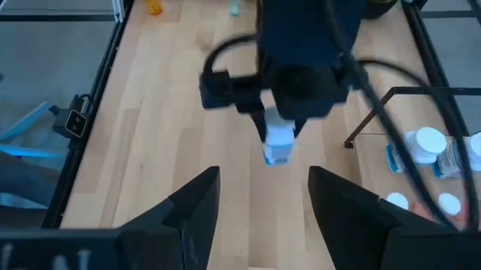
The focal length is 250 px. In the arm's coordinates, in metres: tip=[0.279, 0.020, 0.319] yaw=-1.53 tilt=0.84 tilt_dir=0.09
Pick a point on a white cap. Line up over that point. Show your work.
White cap: pixel (449, 203)
Where the gripper would land: (254, 235)
Gap right in the picture ≈ 0.250 m
Gap up in the picture ≈ 0.029 m
Picture right, in the arm's axes = (cos(yaw), sin(yaw)) = (cos(-1.53), sin(-1.53)) = (0.041, -0.999)
Picture up, in the arm's axes = (-sin(yaw), cos(yaw)) = (0.999, 0.041)
Move = gap right · picture right + gap up · picture up = 0.250 · (0.041, -0.999) + 0.029 · (0.999, 0.041) = (0.039, -0.249) m
Goal = tip + move = (0.279, 0.020) + (0.039, -0.249) = (0.318, -0.229) m
Length of the move = √(0.039² + (-0.249)²) = 0.252 m
Lined up to begin with (within 0.02 m)? 0.252 ≥ 0.02, so no
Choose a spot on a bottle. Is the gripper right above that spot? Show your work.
Bottle: pixel (279, 127)
Where the gripper would land: (254, 235)
Gap right in the picture ≈ 0.030 m
Gap up in the picture ≈ 0.109 m
Picture right, in the arm's axes = (cos(yaw), sin(yaw)) = (cos(-1.53), sin(-1.53)) = (0.041, -0.999)
Picture up, in the arm's axes = (-sin(yaw), cos(yaw)) = (0.999, 0.041)
Move = gap right · picture right + gap up · picture up = 0.030 · (0.041, -0.999) + 0.109 · (0.999, 0.041) = (0.110, -0.026) m
Goal = tip + move = (0.279, 0.020) + (0.110, -0.026) = (0.389, -0.006) m
Length of the move = √(0.110² + (-0.026)²) = 0.113 m
Lined up (within 0.02 m)? 0.113 ≥ 0.02, so no
